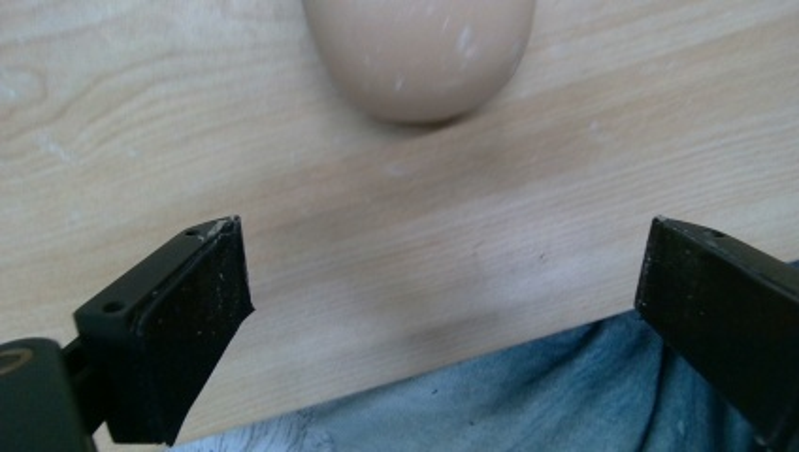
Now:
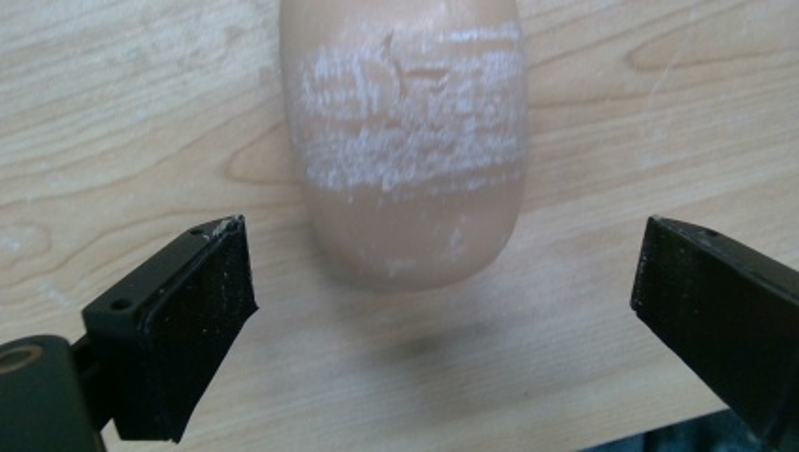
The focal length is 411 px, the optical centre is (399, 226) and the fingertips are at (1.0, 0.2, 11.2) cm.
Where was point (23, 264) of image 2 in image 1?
[20, 114]
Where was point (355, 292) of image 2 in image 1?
[364, 142]
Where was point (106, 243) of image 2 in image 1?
[104, 90]
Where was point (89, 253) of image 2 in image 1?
[87, 100]
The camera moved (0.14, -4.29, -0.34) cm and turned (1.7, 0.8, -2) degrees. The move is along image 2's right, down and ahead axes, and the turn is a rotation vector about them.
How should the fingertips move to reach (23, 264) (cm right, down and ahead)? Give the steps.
Same point in image 1: (20, 114)
Lens distortion: small
Corrected for the turn = (20, 114) rotated by (-1.7, -0.8, 2) degrees = (16, 112)
Parallax in y = 112 - 264 = -152 px
Pixels from centre = 112 - 226 = -114 px
Depth = (focal length * move down - pixels from centre * move ahead) / parallax = (411 * (-4.29) - (-114) * (-0.34)) / (-152) = (-1763.19 - 38.76) / (-152) = -1801.95 / (-152) = 11.9 cm
Right of the camera = (x - centre x) * depth / focal length = (23 - 399) * 11.9 / 411 = -10.9 cm
Down from the camera = (y - centre y) * depth / focal length = (264 - 226) * 11.9 / 411 = 1.1 cm
Offset = (right, down, depth) - fingertips = (-10.9, 1.1, 11.9) - (1.0, 0.2, 11.2) = (-11.9, 0.9, 0.7) cm
Between the fingers? no
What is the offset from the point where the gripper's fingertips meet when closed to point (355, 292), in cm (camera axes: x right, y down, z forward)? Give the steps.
Same point in image 1: (364, 142)
Lens distortion: small
Corrected for the turn = (364, 142) rotated by (-1.7, -0.8, 2) degrees = (361, 153)
Parallax in y = 153 - 292 = -139 px
Pixels from centre = 153 - 226 = -73 px
Depth = (focal length * move down - pixels from centre * move ahead) / parallax = (411 * (-4.29) - (-73) * (-0.34)) / (-139) = (-1763.19 - 24.82) / (-139) = -1788.01 / (-139) = 12.9 cm
Right of the camera = (x - centre x) * depth / focal length = (355 - 399) * 12.9 / 411 = -1.4 cm
Down from the camera = (y - centre y) * depth / focal length = (292 - 226) * 12.9 / 411 = 2.1 cm
Offset = (right, down, depth) - fingertips = (-1.4, 2.1, 12.9) - (1.0, 0.2, 11.2) = (-2.4, 1.9, 1.7) cm
Between the fingers? no
